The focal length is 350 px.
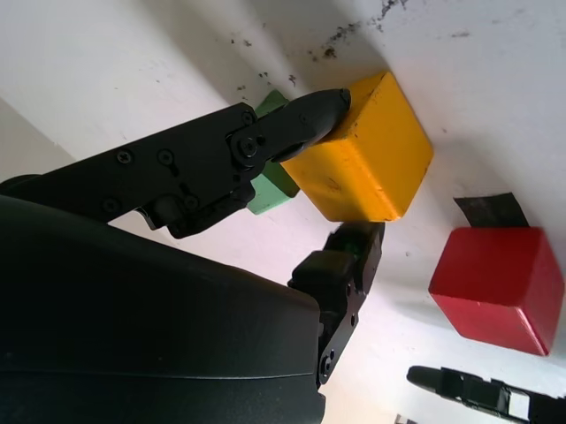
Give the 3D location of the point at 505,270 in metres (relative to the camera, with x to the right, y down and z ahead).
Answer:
(0.106, 0.029, 0.169)

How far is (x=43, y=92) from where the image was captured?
41.2 cm

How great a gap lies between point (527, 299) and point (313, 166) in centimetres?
11.4

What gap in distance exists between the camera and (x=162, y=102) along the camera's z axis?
0.918 feet

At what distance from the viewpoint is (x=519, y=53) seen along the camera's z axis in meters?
0.120

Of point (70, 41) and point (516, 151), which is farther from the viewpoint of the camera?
point (70, 41)

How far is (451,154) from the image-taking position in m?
0.169

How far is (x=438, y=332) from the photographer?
0.348m

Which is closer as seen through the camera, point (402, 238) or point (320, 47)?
point (320, 47)

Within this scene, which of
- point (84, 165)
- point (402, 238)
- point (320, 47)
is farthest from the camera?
point (402, 238)

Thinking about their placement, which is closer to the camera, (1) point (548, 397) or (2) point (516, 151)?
(2) point (516, 151)

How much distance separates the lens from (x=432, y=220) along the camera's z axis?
0.708ft

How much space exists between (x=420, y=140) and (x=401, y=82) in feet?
0.090

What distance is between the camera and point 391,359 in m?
0.510

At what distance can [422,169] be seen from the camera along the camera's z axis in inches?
6.30

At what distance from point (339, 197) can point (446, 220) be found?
0.093 metres

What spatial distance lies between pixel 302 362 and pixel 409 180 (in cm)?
9.6

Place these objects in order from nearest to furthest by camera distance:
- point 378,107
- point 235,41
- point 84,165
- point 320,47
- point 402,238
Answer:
point 84,165
point 378,107
point 320,47
point 235,41
point 402,238

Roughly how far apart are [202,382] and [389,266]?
25.1 cm

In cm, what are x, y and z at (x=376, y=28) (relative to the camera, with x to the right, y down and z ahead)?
(3.5, -7.5, 14.0)

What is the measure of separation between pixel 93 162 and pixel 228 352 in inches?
1.91

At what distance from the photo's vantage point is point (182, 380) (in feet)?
0.198

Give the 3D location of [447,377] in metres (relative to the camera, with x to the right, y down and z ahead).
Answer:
(0.139, 0.146, 0.305)
